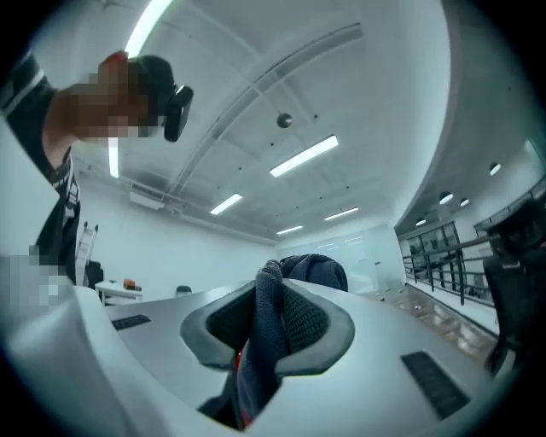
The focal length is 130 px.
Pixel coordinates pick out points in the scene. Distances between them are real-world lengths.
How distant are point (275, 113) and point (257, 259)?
5.395m

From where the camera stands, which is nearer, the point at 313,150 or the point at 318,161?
the point at 313,150

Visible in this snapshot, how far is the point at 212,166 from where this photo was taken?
2967mm

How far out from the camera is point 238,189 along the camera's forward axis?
397.5 centimetres

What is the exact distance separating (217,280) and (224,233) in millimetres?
1780

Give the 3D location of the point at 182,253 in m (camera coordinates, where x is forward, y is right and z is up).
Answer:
(3.481, -2.764, -1.133)

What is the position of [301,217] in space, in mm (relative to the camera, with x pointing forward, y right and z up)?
(6002, 1445, -25)

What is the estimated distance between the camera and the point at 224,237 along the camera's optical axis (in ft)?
15.922

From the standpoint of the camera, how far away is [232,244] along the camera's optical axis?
5016 mm

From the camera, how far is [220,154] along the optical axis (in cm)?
269.4

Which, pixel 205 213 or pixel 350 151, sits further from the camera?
pixel 205 213

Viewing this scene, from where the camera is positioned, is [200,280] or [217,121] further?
[200,280]

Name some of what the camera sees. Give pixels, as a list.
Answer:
- cloth (265, 334)

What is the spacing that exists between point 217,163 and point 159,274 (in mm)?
3455

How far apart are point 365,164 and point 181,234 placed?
6031mm

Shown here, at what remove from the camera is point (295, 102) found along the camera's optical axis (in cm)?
174.5

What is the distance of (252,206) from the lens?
5033 millimetres

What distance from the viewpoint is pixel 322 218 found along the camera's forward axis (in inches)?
221.53
